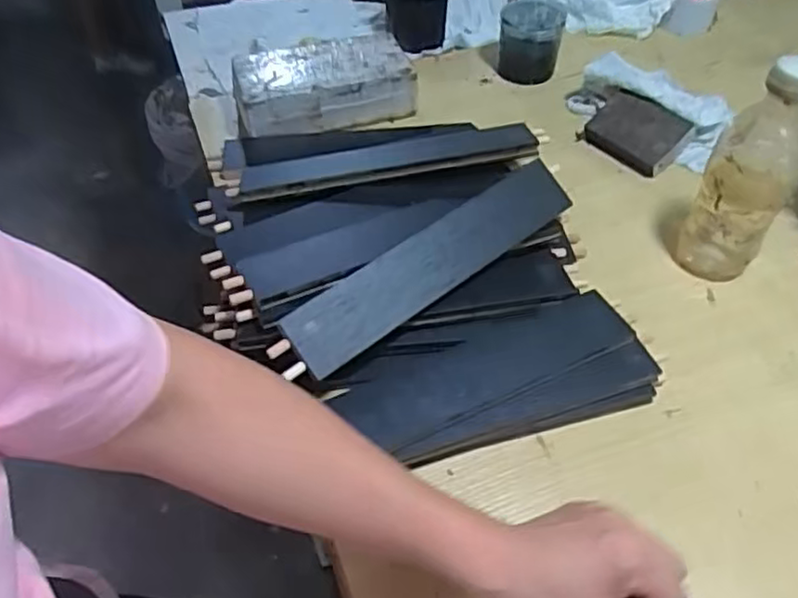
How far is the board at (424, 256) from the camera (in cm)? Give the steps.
Edge pixels: (296, 355), (557, 180)
Real size ≈ 26.4 cm
Size in pixels = √((557 - 296)² + (355 - 180)²) = 314 px
Focal length ≈ 680 px
Distance = focal length · real size / size in pixels = 680 · 26.4 / 314 = 57.2 cm
